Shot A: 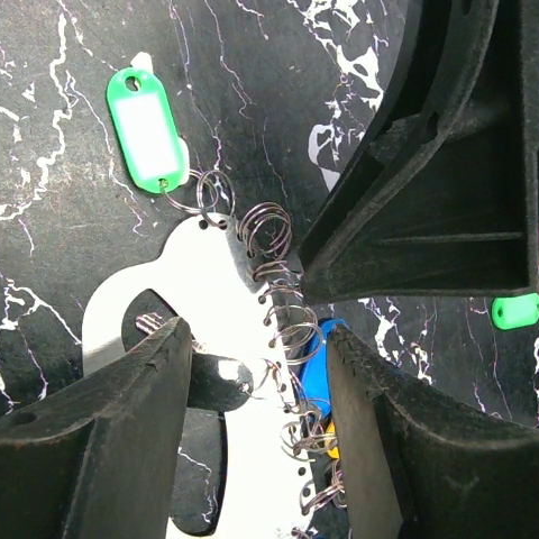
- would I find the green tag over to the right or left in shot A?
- left
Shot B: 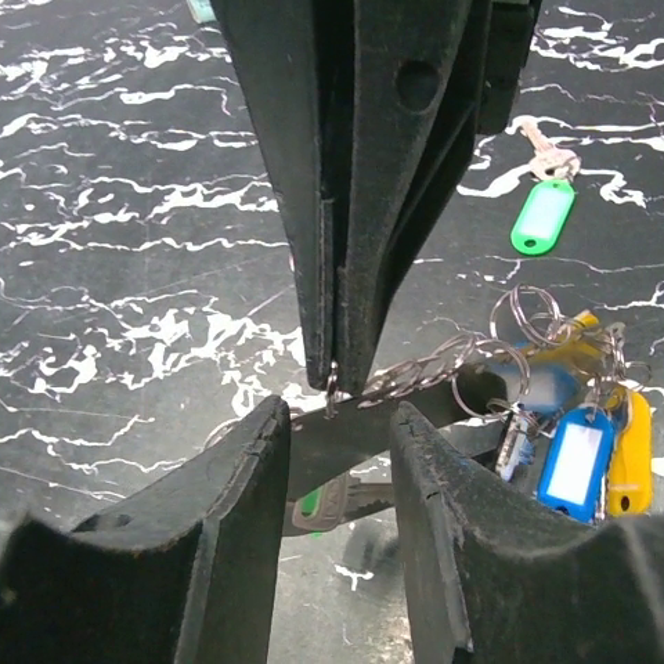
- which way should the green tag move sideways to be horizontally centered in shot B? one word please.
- left
